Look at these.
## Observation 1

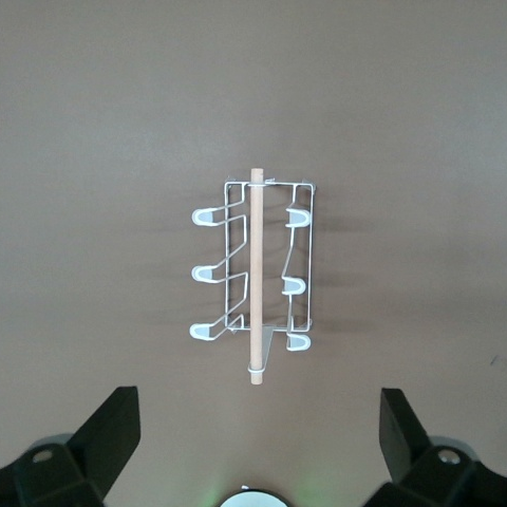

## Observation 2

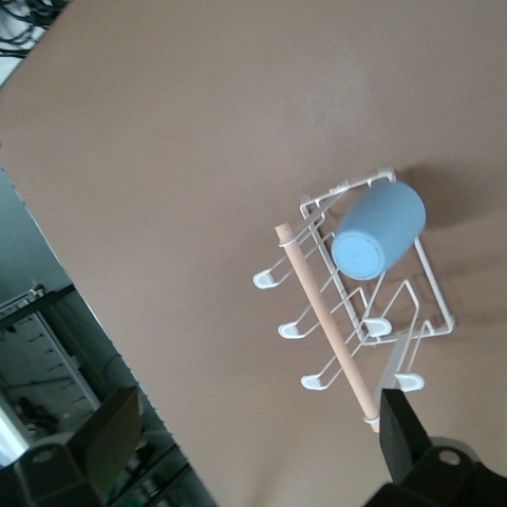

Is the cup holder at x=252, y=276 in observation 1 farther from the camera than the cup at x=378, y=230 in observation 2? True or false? true
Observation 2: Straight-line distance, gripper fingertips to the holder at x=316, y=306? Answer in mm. 245 mm
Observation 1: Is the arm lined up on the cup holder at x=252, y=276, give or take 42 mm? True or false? true
